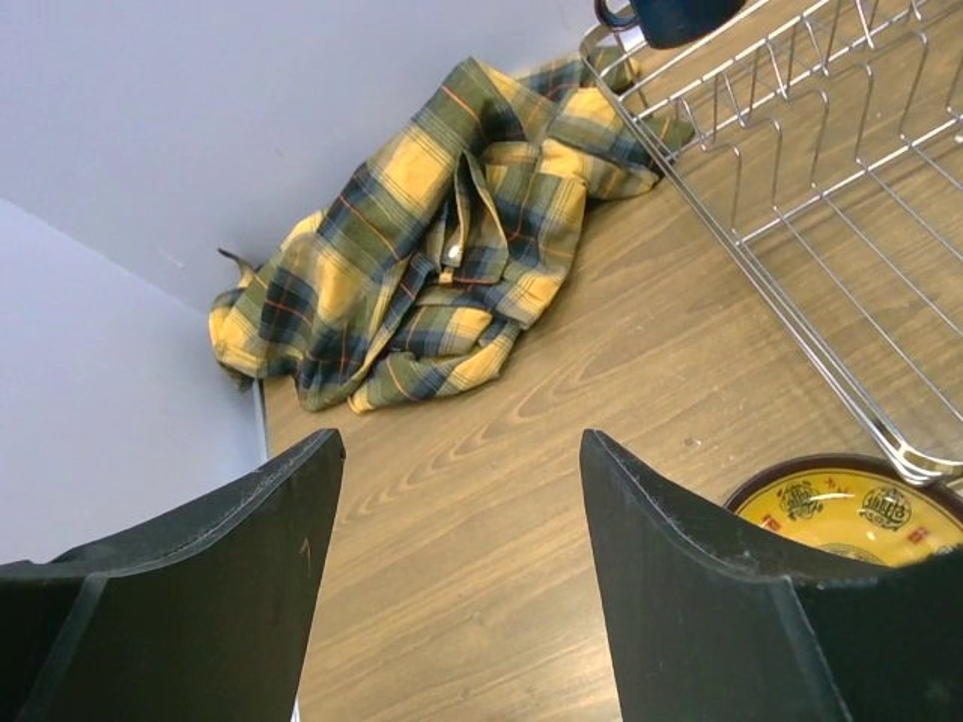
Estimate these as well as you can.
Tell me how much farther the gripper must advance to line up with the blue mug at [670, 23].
About 28.2 cm
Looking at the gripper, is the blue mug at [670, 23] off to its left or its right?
Right
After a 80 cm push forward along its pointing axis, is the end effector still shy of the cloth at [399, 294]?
No
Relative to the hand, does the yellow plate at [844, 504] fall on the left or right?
Right
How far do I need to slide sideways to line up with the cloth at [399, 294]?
Left by 7.3 cm
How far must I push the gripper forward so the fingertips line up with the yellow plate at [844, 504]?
About 7.6 cm
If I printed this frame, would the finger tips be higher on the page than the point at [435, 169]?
No
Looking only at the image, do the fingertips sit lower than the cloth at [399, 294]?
Yes
